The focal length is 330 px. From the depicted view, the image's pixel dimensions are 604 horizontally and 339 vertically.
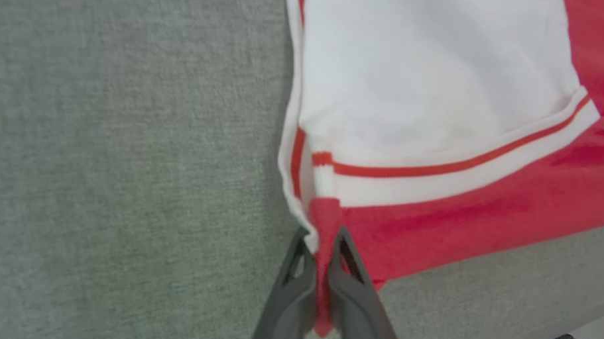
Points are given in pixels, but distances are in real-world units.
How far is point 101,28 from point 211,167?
0.057 metres

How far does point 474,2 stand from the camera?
0.495 ft

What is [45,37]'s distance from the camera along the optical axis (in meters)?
0.105

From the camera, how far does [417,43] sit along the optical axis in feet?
0.471

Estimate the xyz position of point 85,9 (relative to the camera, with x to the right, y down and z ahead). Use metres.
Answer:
(-0.071, -0.053, 0.108)

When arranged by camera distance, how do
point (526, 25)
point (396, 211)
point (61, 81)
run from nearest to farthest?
point (61, 81) < point (396, 211) < point (526, 25)

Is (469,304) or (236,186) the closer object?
(236,186)

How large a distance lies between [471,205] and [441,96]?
52mm

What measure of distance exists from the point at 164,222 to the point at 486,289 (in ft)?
0.538

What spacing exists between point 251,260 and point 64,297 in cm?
6.2

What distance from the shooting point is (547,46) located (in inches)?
6.48

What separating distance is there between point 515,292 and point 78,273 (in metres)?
0.207

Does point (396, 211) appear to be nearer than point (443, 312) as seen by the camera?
Yes

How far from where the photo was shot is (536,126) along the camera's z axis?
16.1cm

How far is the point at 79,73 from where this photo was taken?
107 mm

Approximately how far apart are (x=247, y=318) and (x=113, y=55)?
0.107 m

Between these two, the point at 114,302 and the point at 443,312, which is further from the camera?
the point at 443,312

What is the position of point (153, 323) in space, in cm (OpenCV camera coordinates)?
(-5.5, 5.7, 11.8)

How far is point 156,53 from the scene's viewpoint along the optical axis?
11.2cm

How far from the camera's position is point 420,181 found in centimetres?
13.6

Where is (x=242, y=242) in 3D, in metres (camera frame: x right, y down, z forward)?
(-0.023, 0.028, 0.124)

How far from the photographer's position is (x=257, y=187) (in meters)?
0.124

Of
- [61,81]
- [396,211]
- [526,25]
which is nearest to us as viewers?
[61,81]
